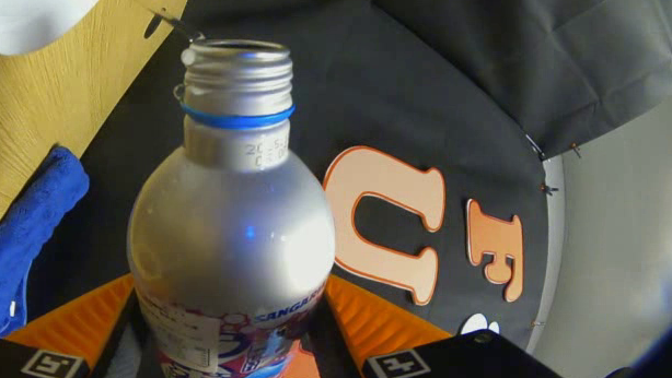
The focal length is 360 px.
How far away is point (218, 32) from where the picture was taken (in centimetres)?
56.2

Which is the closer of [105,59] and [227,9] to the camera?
[105,59]

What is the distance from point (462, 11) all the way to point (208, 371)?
903 mm

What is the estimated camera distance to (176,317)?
86mm

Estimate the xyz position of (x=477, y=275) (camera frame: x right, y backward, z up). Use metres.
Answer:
(0.360, -0.796, -0.250)

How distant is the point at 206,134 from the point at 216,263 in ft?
0.115

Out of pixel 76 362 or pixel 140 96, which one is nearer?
pixel 76 362

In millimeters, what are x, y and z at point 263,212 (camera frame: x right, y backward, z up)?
(-17, -83, -7)

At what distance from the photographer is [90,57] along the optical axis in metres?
0.247

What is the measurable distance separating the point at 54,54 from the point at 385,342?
0.271m

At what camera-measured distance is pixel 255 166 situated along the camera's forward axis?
8.3 cm

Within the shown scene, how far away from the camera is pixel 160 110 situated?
482 mm

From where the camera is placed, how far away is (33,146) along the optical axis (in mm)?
214

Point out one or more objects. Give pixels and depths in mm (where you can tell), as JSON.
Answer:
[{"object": "silver water bottle", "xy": [232, 233]}, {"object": "cloth", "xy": [13, 249], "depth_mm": 214}]

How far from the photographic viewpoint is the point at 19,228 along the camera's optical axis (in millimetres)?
216

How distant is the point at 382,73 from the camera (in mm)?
718

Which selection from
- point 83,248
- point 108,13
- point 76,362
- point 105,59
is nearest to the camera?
point 76,362
